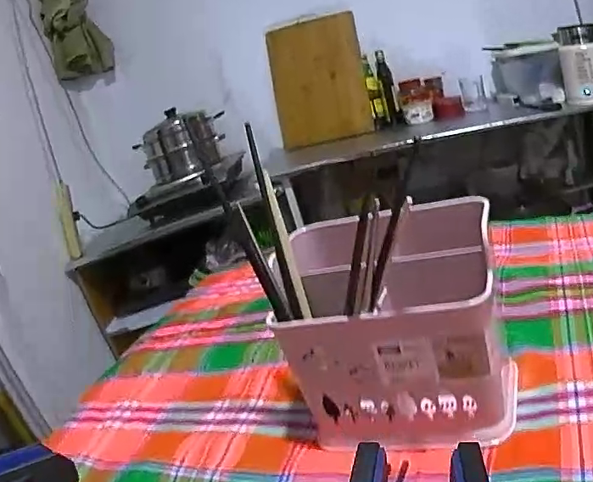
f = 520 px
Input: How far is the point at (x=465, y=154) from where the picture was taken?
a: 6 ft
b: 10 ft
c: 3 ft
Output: a
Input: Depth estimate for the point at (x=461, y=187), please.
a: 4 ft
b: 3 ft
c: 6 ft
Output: c
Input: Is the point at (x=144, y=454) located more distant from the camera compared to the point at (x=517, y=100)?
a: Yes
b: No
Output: b
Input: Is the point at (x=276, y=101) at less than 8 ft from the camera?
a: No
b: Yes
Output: b
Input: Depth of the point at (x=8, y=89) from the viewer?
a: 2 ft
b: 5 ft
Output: b
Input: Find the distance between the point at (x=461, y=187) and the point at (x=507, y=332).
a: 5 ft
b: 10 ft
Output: a
